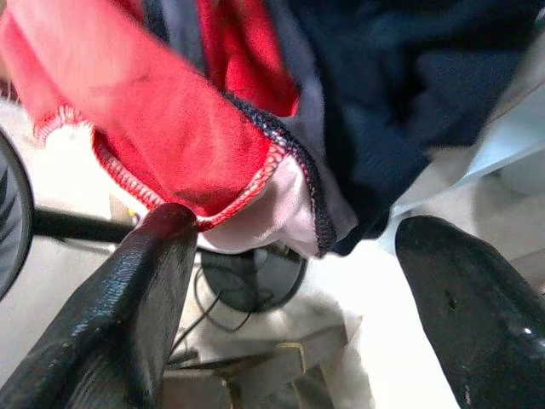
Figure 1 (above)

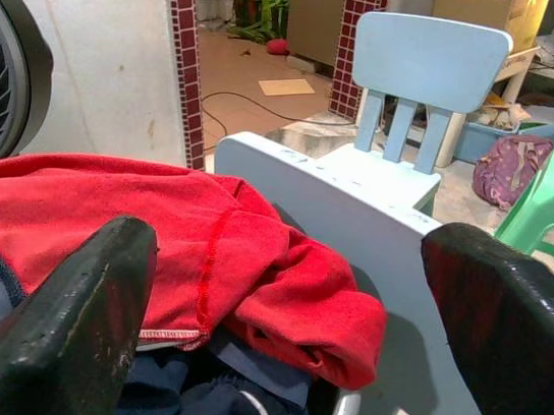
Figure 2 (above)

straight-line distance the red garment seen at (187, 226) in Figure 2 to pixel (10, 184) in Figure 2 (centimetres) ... 12.1
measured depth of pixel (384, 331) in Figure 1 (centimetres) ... 69.1
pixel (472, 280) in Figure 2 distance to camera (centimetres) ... 8.1
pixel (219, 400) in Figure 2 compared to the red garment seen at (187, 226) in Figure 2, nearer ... pixel (219, 400) in Figure 2
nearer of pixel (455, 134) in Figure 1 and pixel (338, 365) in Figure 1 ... pixel (455, 134) in Figure 1
